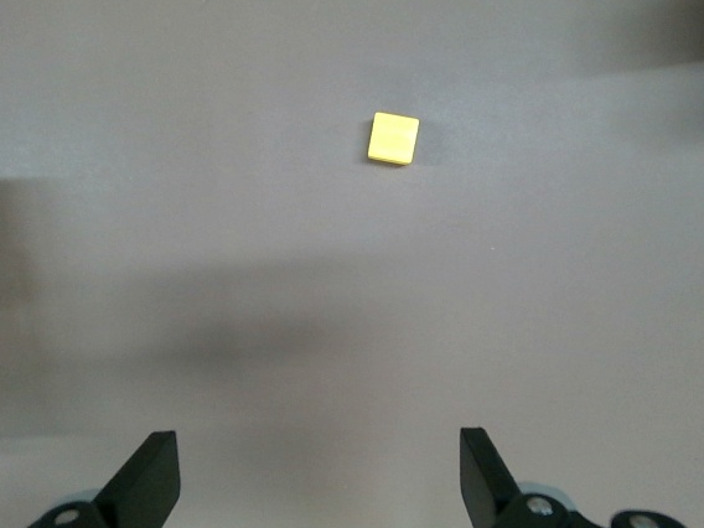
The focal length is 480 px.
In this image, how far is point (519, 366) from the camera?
2.019 feet

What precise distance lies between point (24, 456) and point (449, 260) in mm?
644

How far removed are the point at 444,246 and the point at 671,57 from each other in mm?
336

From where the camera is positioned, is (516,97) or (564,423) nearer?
(516,97)

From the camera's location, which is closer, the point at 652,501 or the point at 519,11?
the point at 519,11

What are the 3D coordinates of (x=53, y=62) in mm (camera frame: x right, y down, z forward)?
(-360, -243, 573)

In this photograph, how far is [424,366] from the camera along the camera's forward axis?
62.0 centimetres

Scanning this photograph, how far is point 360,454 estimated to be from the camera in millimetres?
644

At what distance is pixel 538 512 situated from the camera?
0.332 ft

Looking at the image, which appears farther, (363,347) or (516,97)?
(363,347)

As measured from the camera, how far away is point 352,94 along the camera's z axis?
56.8 centimetres

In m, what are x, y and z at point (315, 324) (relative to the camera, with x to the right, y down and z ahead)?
(-0.047, 0.077, 0.616)

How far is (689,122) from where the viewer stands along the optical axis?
0.558 meters

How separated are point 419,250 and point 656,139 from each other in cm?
30.8

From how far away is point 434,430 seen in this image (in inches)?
24.99

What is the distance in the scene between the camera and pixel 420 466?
644 mm

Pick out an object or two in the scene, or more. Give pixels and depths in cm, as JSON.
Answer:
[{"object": "block", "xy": [392, 138], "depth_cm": 53.2}]

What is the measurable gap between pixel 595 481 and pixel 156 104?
746mm
